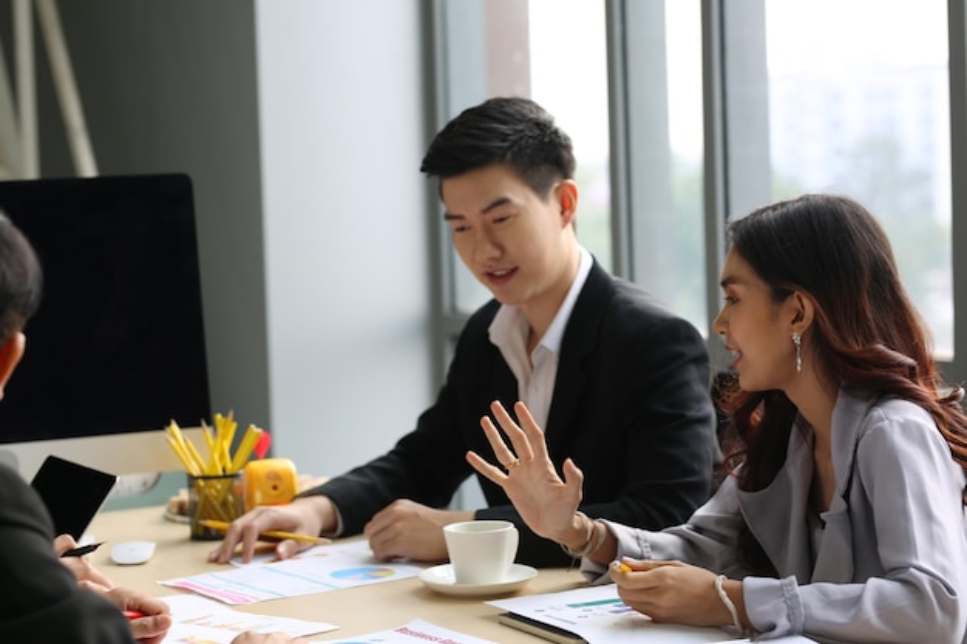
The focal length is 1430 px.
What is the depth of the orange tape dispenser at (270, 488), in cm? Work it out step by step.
Edge pixels: (241, 485), (299, 485)
Real size ~ 9.9 cm
Size in pixels = 299 - 241 = 58 px
Depth = focal length * real size / size in pixels = 1430 * 9.9 / 58 = 244.1 cm
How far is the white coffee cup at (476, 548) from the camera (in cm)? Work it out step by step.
Edge pixels: (444, 540), (518, 540)
Real size ~ 10.1 cm
Size in pixels = 518 - 444 = 74 px
Depth = focal length * real size / size in pixels = 1430 * 10.1 / 74 = 195.2 cm
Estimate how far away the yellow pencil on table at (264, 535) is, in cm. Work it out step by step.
Edge pixels: (199, 522), (327, 542)
Real size ~ 20.8 cm
Size in pixels = sqrt((327 - 199)**2 + (542 - 522)**2) = 130 px
Depth = focal length * real size / size in pixels = 1430 * 20.8 / 130 = 228.8 cm
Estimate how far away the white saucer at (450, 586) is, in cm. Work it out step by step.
Edge pixels: (419, 577), (536, 577)
Real size ~ 16.0 cm
Size in pixels = 536 - 419 = 117 px
Depth = focal length * real size / size in pixels = 1430 * 16.0 / 117 = 195.6 cm
